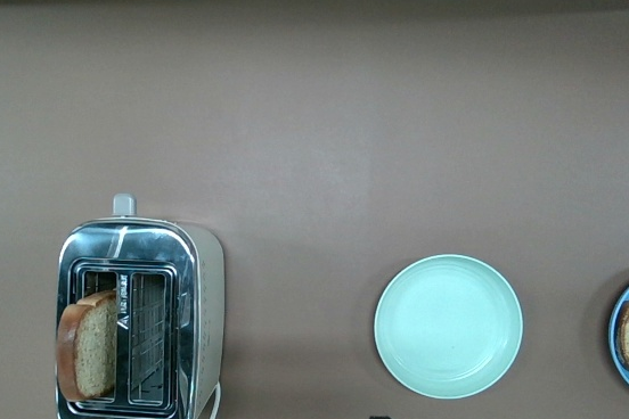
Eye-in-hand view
Which way should the gripper drift, left or right, to steer clear of the toaster?
right
If you cut the picture in two and binned the half with the toaster, which half, right or left, did you bin?
left
